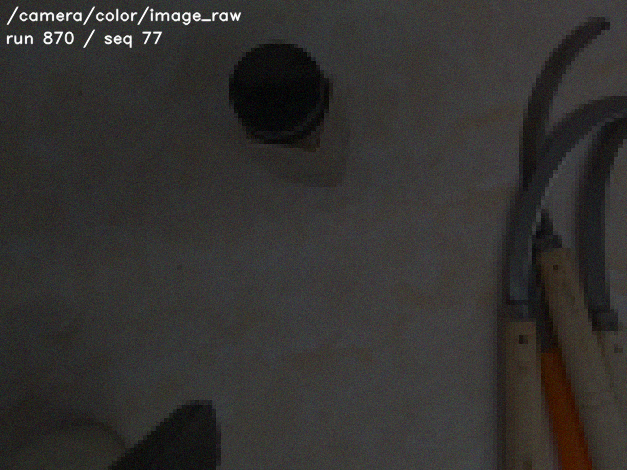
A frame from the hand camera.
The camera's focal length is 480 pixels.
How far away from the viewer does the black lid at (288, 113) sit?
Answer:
8.6 inches
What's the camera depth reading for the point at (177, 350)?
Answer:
12.6 inches
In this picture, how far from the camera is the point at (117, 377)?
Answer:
12.8 inches
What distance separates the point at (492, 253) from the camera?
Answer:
11.6 inches
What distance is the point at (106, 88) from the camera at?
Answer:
13.6 inches
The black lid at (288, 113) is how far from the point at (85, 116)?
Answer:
7.3 inches
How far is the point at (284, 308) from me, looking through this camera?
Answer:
12.3 inches
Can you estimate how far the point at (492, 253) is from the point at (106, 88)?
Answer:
10.7 inches
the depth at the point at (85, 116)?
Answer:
13.6 inches
